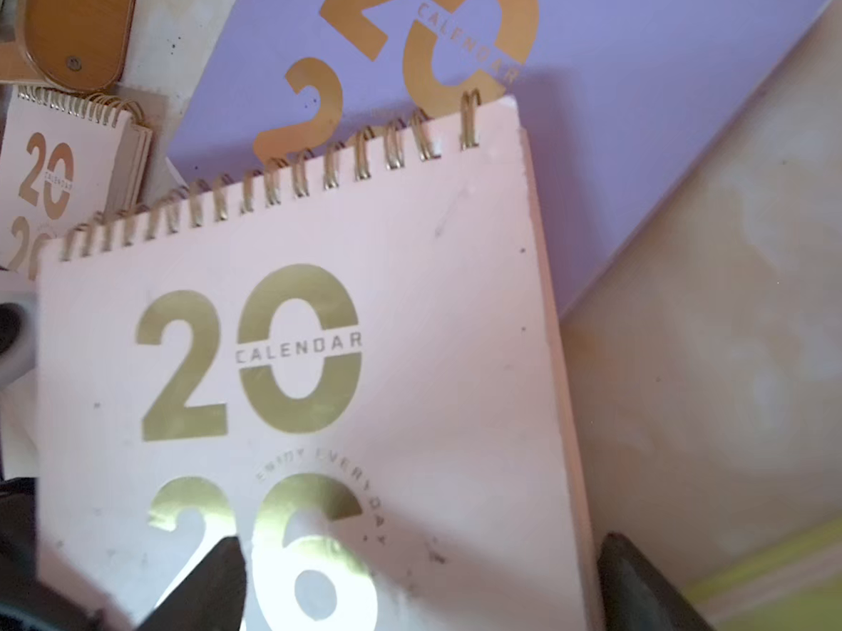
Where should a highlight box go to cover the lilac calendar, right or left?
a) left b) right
b
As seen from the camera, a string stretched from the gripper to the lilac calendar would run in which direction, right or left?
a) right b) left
a
